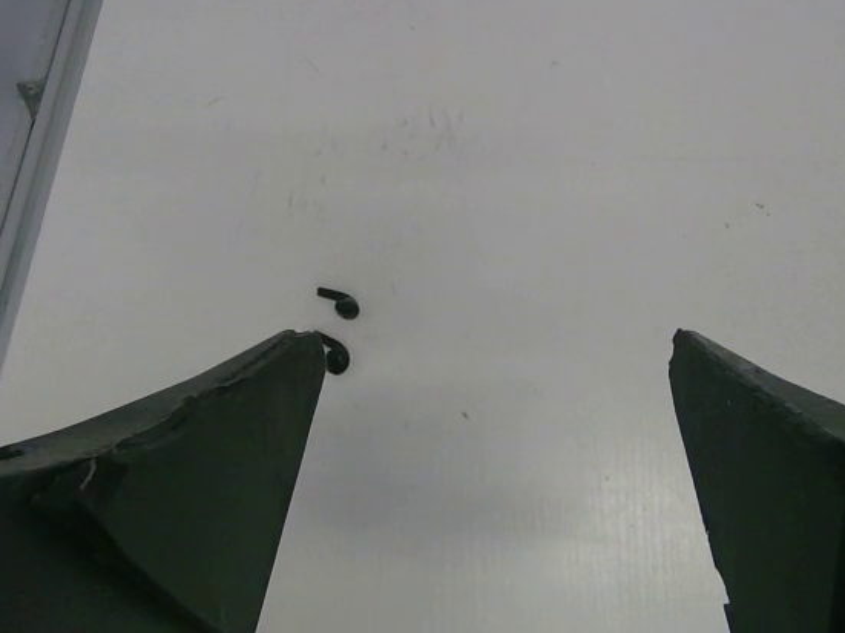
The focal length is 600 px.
hand lateral shift for the earbud located at (345, 307): left: 9.2 cm
the earbud located at (345, 307) camera range: 37.3 cm
